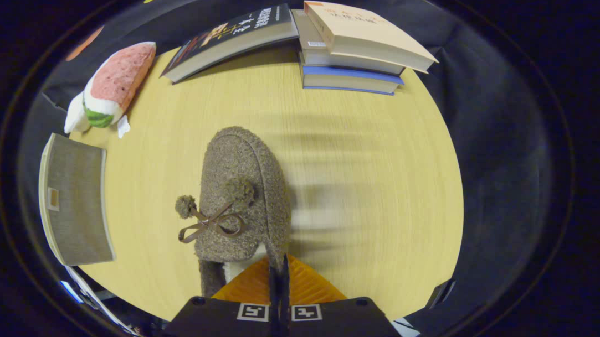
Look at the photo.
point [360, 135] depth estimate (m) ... 0.23
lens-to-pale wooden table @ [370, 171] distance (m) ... 0.21
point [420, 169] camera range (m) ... 0.22
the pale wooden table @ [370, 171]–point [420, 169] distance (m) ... 0.09
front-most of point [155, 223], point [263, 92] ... point [155, 223]
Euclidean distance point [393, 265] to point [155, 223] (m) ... 0.33
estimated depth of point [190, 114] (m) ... 0.24
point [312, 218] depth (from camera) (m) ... 0.19
